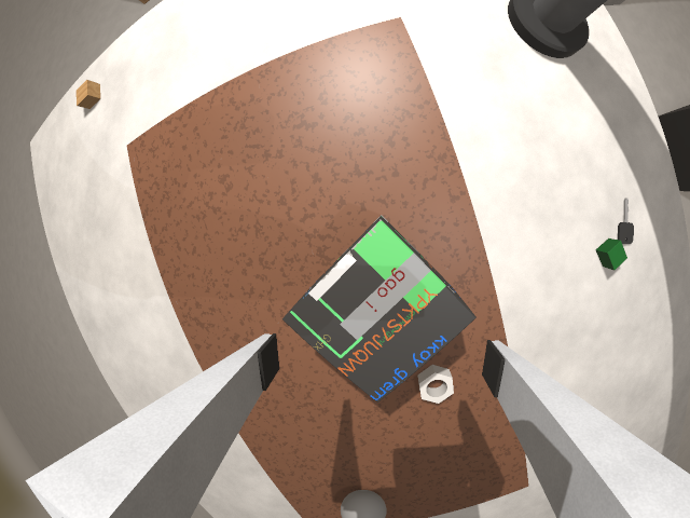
please estimate depth for the nut at (x=439, y=391)
(in inches)
Answer:
The nut at (x=439, y=391) lies at roughly 11.3 in from the camera.
In three-dimensional space, how far apart are the nut at (x=439, y=391) and the key at (x=625, y=227) in inches?
Answer:
distance from the nut at (x=439, y=391) to the key at (x=625, y=227) is roughly 10.4 in
I want the depth gap: how far behind the key at (x=625, y=227) is the ball at (x=362, y=505) in inches?
Answer:
Seen from the camera, the ball at (x=362, y=505) lies further off than the key at (x=625, y=227) by about 2.1 in.
Of the spot at pixel (x=191, y=349) and the block at (x=611, y=254), which one is farther from the camera?
Answer:
For the block at (x=611, y=254) versus the spot at pixel (x=191, y=349), the deeper object is the spot at pixel (x=191, y=349).
Is the spot at pixel (x=433, y=150) in excess of 6 in from the lens?
Answer:
Yes
What depth does the camera see the box at (x=380, y=312) at in inches?
Answer:
From where the picture was taken, the box at (x=380, y=312) is about 7.8 in away.
